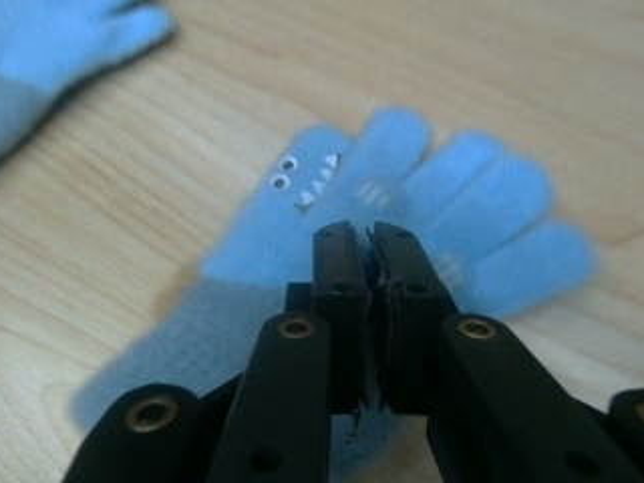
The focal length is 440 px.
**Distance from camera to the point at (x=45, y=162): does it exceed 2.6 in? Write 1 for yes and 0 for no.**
1

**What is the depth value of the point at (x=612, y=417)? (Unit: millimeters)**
57 mm

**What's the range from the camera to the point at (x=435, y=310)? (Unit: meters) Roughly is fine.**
0.08 m

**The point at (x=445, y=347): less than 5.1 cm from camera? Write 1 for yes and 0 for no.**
0

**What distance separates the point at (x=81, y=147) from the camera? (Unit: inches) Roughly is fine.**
6 in

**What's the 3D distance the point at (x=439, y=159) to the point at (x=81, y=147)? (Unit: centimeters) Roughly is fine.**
12 cm

